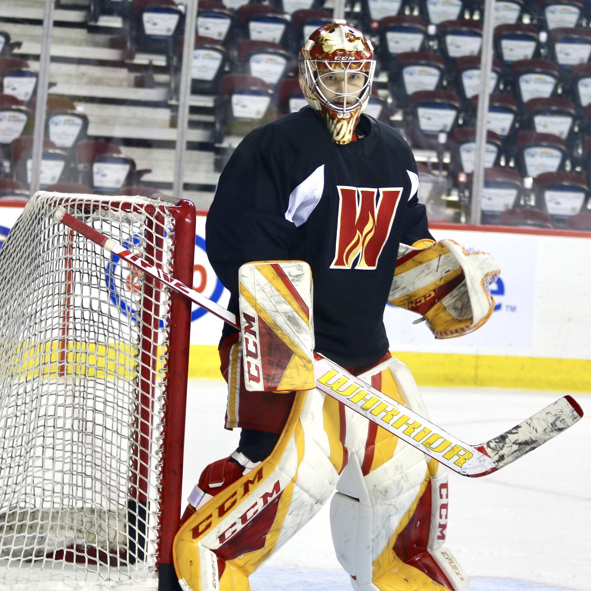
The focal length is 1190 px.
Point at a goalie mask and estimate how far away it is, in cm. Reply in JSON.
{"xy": [337, 77], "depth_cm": 319.0}
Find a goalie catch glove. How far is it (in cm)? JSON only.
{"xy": [444, 286], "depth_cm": 348.5}
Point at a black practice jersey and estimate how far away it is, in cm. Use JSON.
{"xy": [321, 222], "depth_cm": 314.1}
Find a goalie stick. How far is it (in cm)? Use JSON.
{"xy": [379, 400], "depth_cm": 312.5}
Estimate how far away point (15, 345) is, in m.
3.472
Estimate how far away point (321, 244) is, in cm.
316.0
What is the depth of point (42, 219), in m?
3.415
